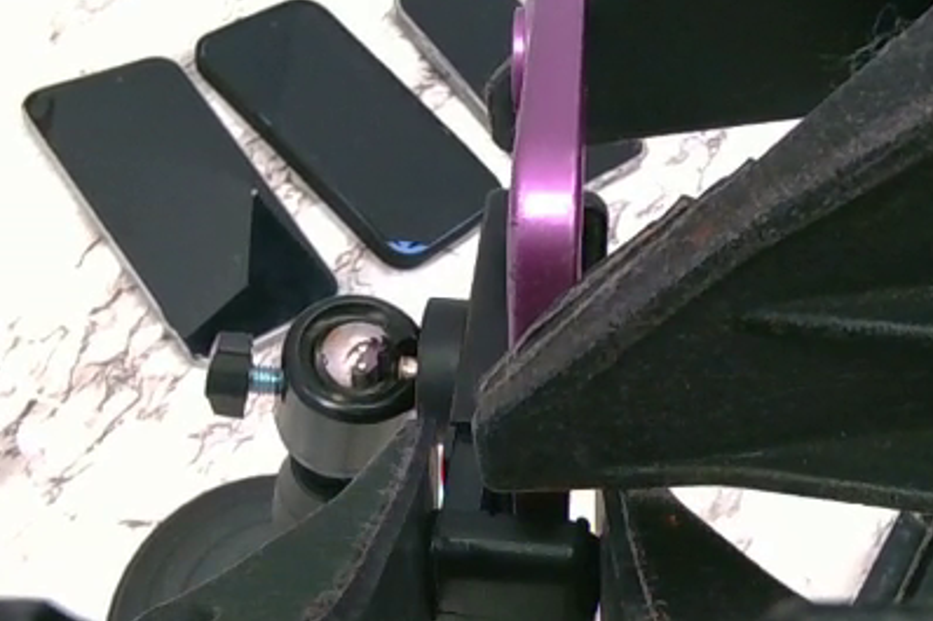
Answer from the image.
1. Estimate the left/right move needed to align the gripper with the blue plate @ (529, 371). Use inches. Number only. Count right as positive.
not in view
2. Find the purple-rimmed phone. Give the pixel, then the depth in inches.
(549, 200), 3.9 inches
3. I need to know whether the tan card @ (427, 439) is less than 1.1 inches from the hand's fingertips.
not visible
